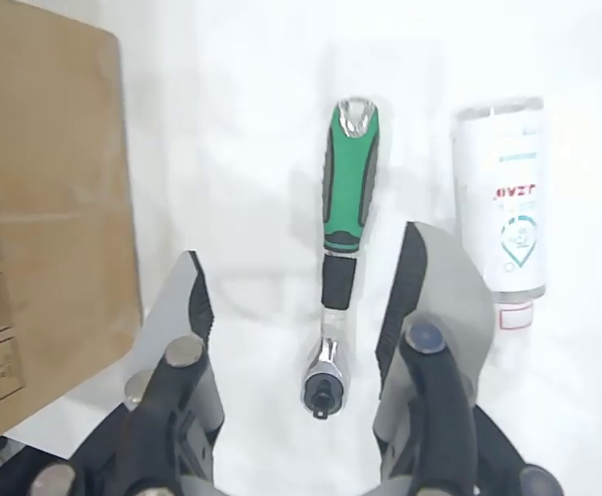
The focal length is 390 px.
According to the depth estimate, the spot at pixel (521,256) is 18.5 centimeters from the camera.
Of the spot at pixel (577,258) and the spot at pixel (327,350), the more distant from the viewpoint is the spot at pixel (327,350).
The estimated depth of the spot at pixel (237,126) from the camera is 25.5 centimeters.
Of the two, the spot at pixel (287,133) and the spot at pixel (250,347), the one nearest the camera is the spot at pixel (287,133).
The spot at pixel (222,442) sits 33.2 centimeters from the camera.
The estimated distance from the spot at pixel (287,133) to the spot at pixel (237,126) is 3.5 centimeters.
